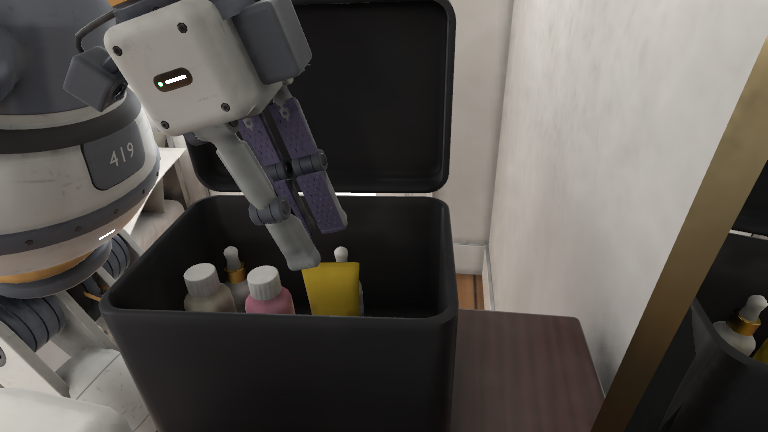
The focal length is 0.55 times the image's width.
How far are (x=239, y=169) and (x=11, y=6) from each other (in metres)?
0.331

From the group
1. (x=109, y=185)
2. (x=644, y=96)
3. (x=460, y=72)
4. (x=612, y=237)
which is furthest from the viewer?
(x=460, y=72)

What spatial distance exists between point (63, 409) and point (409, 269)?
0.288m

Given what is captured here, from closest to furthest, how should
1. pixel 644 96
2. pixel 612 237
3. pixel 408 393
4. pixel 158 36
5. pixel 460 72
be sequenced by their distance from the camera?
pixel 158 36 → pixel 408 393 → pixel 644 96 → pixel 612 237 → pixel 460 72

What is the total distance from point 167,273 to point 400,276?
20.6 centimetres

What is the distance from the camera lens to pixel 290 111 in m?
0.268

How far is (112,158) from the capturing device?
49.7 centimetres

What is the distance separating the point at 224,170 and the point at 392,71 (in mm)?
188

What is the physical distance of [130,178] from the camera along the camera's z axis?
0.536 metres

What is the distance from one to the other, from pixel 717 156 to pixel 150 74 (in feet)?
0.743

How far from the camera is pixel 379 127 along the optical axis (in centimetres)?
38.2

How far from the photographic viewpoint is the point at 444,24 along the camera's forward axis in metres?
0.332

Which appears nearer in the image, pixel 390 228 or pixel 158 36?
pixel 158 36

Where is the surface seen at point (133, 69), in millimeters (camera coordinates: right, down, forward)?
(-112, -65, 193)

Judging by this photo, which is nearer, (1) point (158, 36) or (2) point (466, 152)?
(1) point (158, 36)

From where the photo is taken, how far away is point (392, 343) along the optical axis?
0.845 ft

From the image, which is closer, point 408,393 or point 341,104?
point 408,393

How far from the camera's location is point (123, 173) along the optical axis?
1.702ft

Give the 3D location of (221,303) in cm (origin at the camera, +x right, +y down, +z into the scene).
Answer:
(-12.6, 6.8, 33.6)

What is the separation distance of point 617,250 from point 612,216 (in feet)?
0.117

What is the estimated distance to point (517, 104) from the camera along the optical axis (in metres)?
1.079

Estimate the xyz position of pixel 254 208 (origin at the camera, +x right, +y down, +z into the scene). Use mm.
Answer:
(-75, -4, 250)

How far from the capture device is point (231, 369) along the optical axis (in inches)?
11.08
